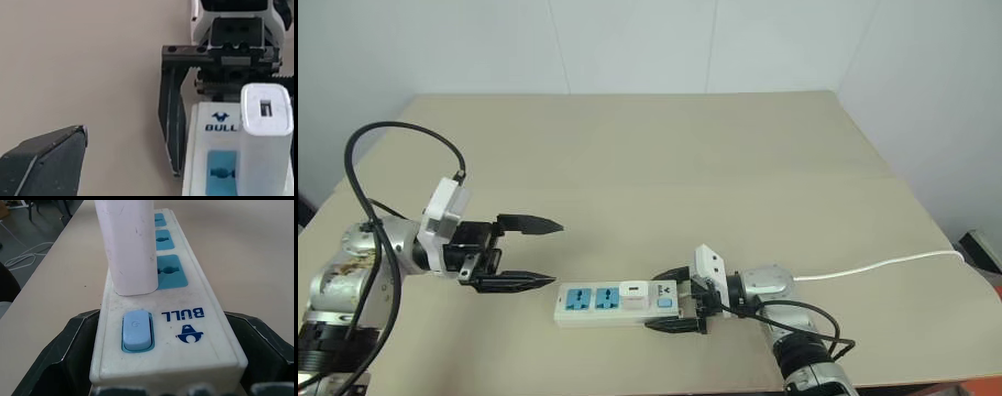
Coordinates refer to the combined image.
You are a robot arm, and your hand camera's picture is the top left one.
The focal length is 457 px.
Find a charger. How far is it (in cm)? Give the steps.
Position in the image: (268, 137)
Endpoints: (240, 141), (290, 143)
Apparent size = sqrt((290 - 240)^2 + (143 - 141)^2) = 50 px
Physical size ≈ 2.2 cm
Depth = focal length * physical size / apparent size = 457 * 2.2 / 50 = 20.1 cm
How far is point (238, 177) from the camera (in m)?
0.22
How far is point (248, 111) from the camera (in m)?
0.21
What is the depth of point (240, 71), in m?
0.30
